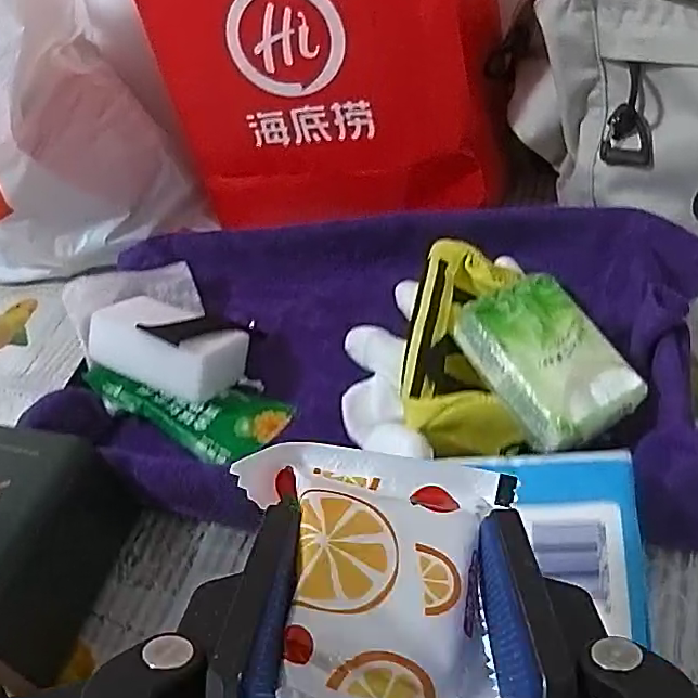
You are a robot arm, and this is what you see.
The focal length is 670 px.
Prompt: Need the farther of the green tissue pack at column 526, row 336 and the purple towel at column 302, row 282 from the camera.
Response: The purple towel

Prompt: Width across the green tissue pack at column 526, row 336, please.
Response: 7.7 cm

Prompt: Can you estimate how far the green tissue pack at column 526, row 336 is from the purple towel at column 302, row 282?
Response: 20.7 cm

